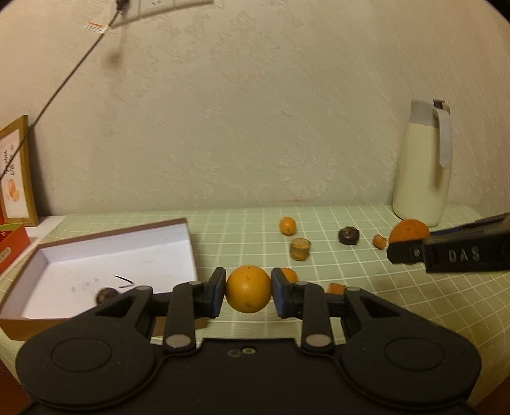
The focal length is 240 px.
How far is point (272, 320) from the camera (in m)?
0.260
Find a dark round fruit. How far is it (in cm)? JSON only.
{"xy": [347, 235], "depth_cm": 38.6}
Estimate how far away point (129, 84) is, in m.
0.437
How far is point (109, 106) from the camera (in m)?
0.457
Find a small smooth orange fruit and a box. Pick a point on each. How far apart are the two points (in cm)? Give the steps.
Small smooth orange fruit: pixel (248, 284), depth ~ 13.8 cm
Box: pixel (59, 282), depth ~ 30.2 cm
Offset in the image plane ~ 34.0 cm
Depth offset = 30.2 - 13.8 = 16.4 cm
Distance = sqrt(offset in the image plane**2 + depth offset**2) = sqrt(34.0**2 + 16.4**2) = 37.7 cm
